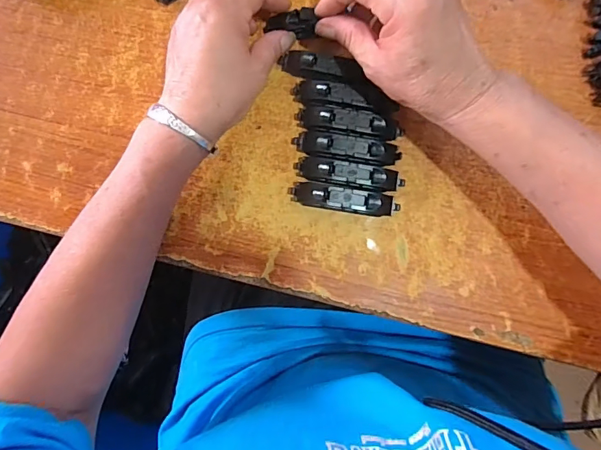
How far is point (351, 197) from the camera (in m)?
0.33
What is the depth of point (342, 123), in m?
0.33
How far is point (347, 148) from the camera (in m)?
0.33
